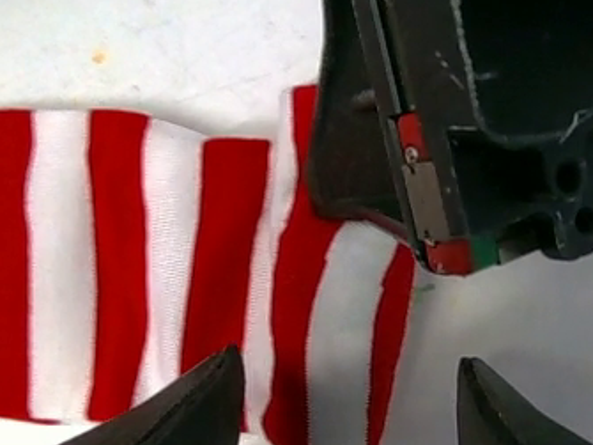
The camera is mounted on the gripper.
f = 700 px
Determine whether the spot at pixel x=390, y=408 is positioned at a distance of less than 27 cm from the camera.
Yep
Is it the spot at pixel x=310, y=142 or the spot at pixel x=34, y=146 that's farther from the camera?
spot at pixel x=34, y=146
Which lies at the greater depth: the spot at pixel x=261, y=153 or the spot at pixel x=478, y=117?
spot at pixel x=261, y=153
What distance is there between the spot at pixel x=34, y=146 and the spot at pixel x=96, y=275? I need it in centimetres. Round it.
4
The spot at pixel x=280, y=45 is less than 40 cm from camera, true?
Yep
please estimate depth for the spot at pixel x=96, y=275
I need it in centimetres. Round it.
19
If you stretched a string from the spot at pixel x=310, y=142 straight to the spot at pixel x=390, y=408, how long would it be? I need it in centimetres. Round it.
7
